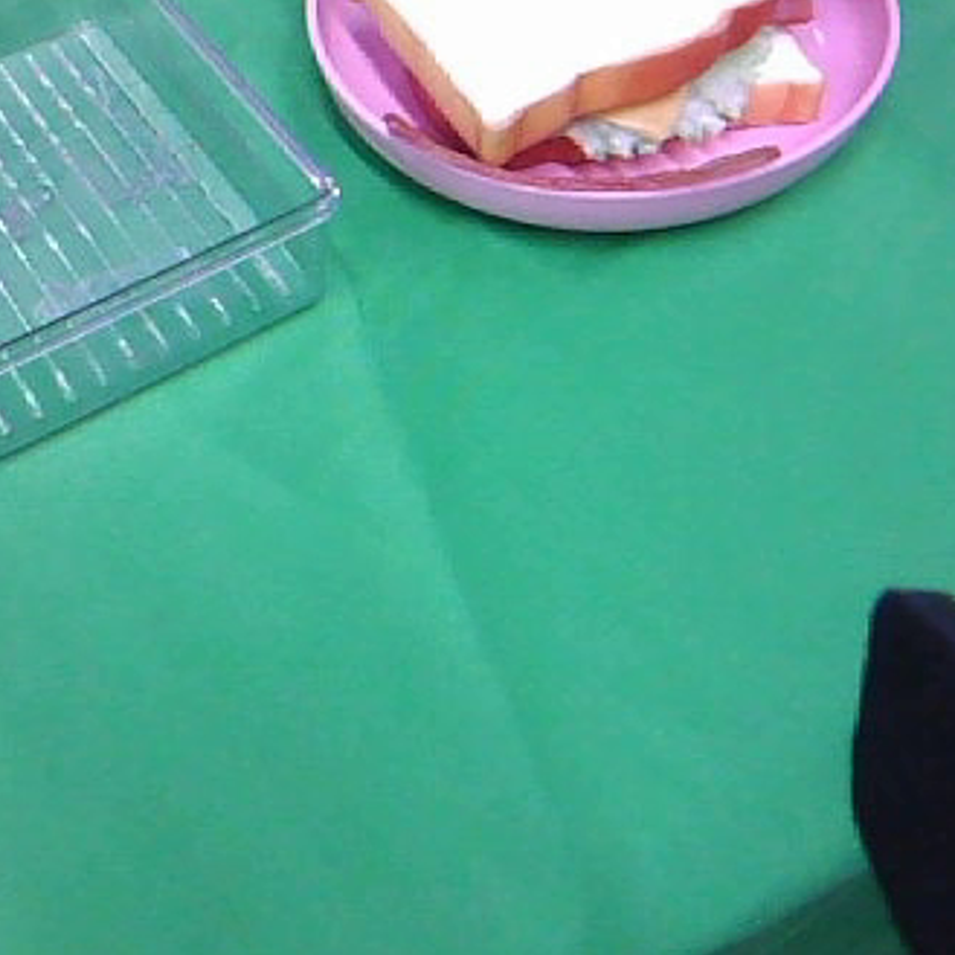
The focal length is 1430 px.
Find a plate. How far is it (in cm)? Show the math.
Position in the image: (732, 169)
Edge pixels: (309, 27), (898, 27)
Apparent size = 898 - 309 = 589 px
True size ≈ 20.6 cm
Depth = focal length * true size / apparent size = 1430 * 20.6 / 589 = 50.0 cm
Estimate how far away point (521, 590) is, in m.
0.398
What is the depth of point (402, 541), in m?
0.408
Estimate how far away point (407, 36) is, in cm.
48.6
